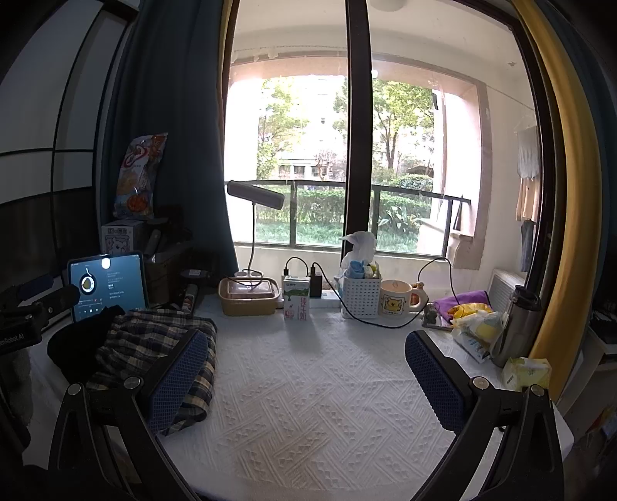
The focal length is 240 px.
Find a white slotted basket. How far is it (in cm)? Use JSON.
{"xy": [361, 293], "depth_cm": 59.5}
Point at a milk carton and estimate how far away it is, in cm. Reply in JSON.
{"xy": [296, 288], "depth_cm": 58.9}
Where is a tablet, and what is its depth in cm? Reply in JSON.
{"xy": [106, 280], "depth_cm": 46.1}
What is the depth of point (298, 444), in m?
0.27
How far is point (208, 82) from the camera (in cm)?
44.8
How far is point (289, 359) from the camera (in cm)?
45.7
